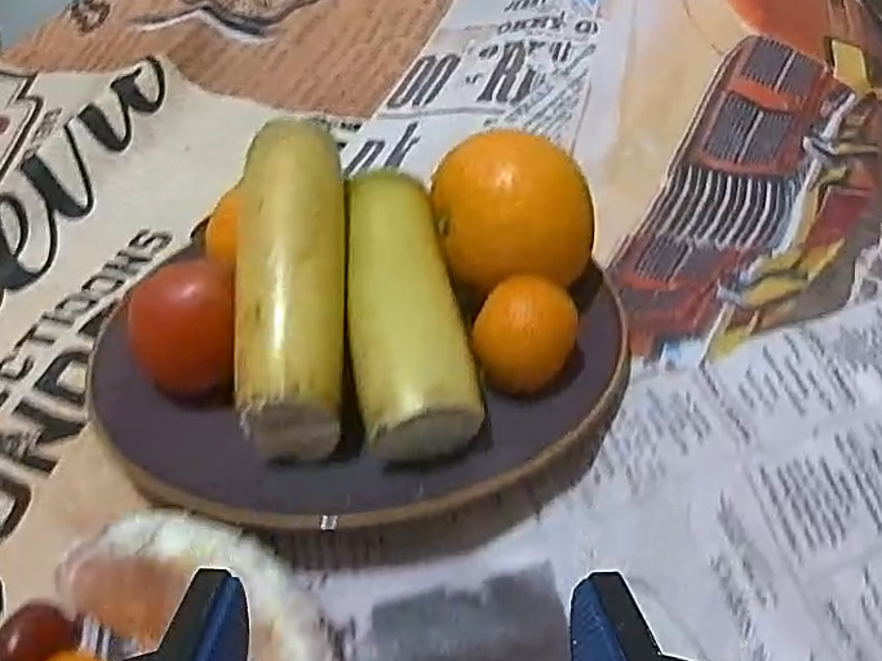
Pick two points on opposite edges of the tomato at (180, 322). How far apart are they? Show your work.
True size ≈ 4.7 cm
Edge pixels: (180, 262), (180, 396)
Size in pixels = 396 - 262 = 134 px
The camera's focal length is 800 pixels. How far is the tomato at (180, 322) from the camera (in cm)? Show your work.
Distance from the camera = focal length · true size / size in pixels = 800 · 4.7 / 134 = 28.1 cm
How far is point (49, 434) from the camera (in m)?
0.292
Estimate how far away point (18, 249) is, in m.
0.381
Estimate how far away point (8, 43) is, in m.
1.437
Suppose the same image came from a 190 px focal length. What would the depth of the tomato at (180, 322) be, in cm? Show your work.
Distance from the camera = focal length · true size / size in pixels = 190 · 4.7 / 134 = 6.7 cm
